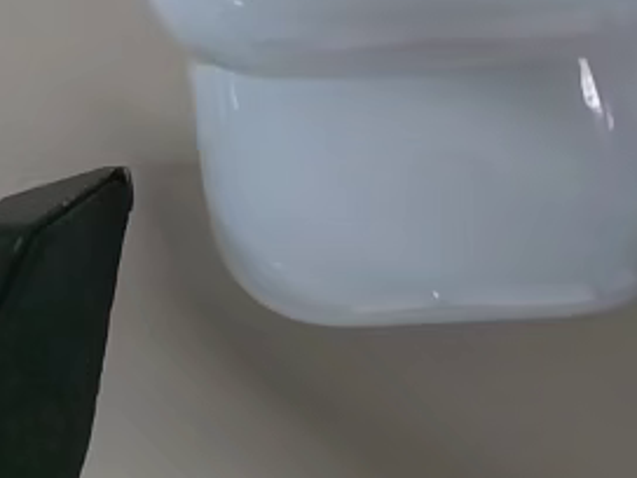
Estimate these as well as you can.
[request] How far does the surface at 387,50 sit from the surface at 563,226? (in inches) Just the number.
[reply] 1.1
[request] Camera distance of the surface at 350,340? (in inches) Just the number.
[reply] 4.1
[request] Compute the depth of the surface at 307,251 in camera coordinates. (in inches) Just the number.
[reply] 3.6
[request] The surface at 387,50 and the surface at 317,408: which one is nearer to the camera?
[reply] surface at 387,50
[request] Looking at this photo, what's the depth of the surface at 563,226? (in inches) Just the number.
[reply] 3.5
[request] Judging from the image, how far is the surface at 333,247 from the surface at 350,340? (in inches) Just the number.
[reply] 0.6
